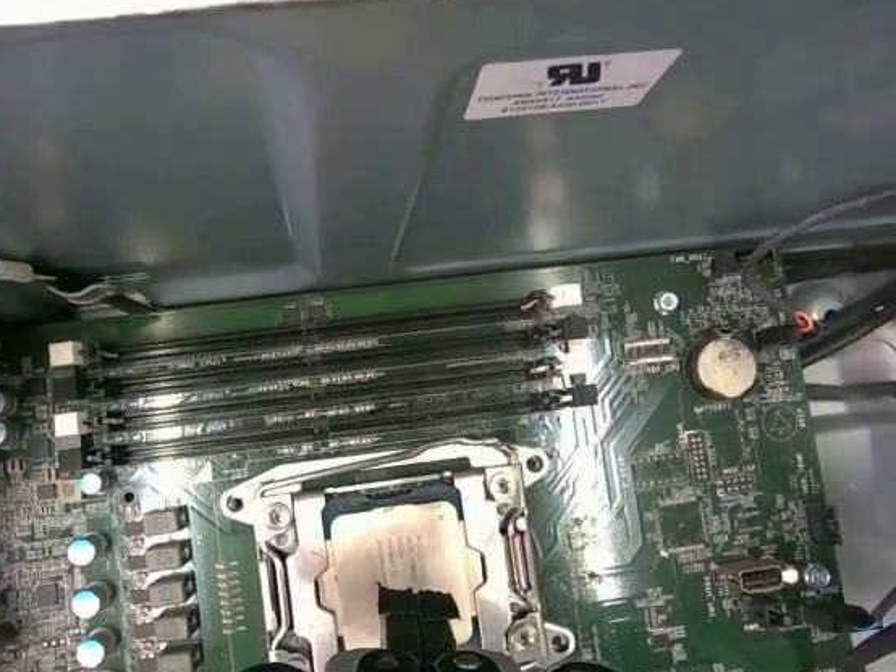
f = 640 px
**Measure the width of the round coin battery from the image. Answer in centimetres.**
2.3

**Distance of the cpu from the lens? Answer in centimetres.**
19.3

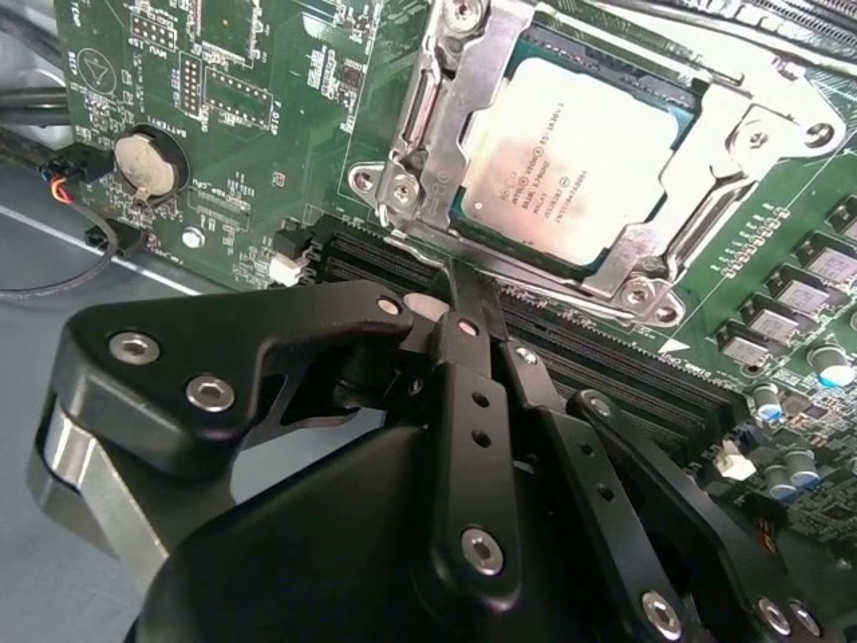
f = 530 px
**Measure the width of the cpu from the image. Answer in centimetres.**
4.6

**Distance of the green motherboard from the lens? Answer in centimetres.**
14.5

